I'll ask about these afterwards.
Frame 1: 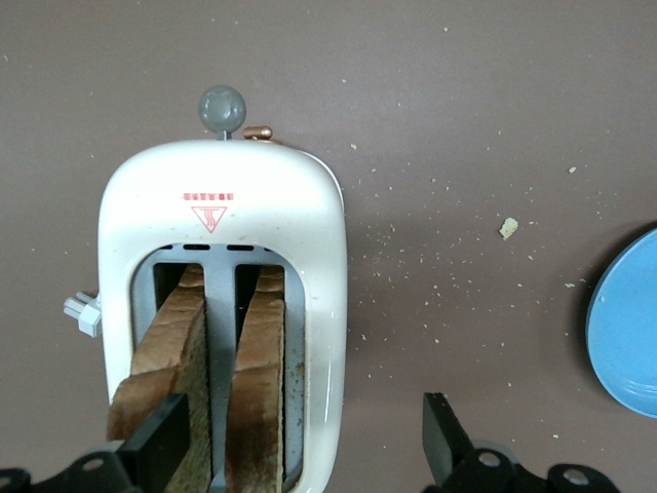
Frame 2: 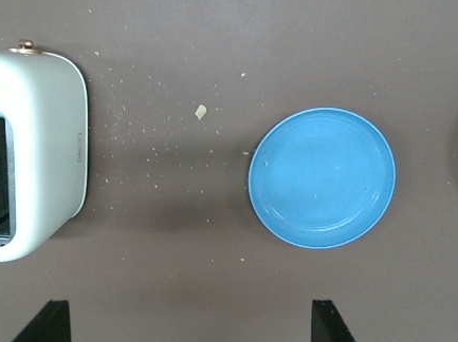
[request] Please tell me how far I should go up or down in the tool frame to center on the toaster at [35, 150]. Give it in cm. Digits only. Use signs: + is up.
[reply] +4.4
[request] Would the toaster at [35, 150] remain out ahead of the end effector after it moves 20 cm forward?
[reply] Yes
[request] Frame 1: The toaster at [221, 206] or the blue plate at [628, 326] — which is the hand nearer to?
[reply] toaster
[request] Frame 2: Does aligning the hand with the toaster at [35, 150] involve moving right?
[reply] No
